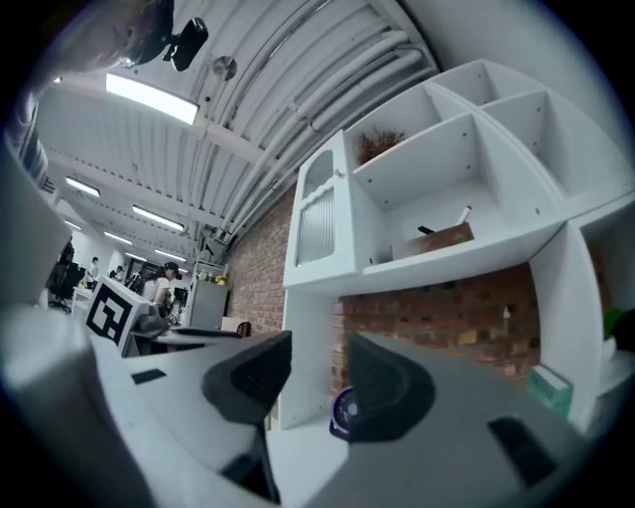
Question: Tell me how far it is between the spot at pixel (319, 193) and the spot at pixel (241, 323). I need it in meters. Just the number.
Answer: 1.41

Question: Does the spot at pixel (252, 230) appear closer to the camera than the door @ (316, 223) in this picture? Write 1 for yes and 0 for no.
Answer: 0

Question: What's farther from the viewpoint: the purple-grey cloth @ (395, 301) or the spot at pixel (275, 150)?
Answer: not in view

